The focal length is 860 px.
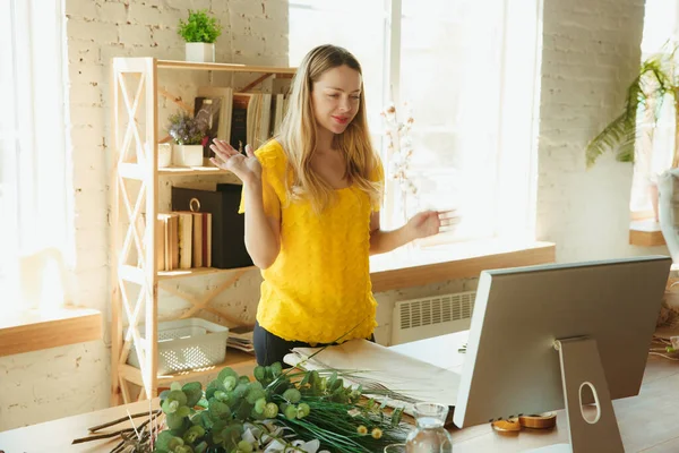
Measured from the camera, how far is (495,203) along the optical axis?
197 inches

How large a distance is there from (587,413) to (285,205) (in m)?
0.94

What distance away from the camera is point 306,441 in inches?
60.0

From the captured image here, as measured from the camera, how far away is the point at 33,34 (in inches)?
126

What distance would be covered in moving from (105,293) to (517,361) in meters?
2.10

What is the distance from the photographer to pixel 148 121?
9.89ft

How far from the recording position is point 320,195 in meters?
2.30

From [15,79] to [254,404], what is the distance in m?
2.17

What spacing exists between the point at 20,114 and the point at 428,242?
227cm

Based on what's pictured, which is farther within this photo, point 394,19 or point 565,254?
point 565,254

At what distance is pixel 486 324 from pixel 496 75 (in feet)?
11.8

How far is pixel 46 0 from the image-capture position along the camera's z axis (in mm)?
3158

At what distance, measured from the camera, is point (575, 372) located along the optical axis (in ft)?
5.41

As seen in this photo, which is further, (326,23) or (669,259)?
(326,23)

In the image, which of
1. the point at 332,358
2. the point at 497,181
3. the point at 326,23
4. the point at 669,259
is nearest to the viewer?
the point at 669,259

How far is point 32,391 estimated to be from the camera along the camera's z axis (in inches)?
125

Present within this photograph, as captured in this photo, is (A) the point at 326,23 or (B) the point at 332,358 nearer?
(B) the point at 332,358

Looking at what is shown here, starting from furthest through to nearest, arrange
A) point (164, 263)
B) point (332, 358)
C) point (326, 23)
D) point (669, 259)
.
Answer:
point (326, 23) > point (164, 263) > point (332, 358) > point (669, 259)

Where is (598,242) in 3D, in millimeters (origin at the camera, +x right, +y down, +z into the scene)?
(1591, 101, 5301)

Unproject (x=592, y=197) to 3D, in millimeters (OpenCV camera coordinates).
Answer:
(1524, -174, 5191)

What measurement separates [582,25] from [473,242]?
1.40 m

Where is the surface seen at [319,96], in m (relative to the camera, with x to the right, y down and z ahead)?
(-0.05, -0.35, 2.35)

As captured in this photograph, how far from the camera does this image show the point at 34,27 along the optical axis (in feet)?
10.5
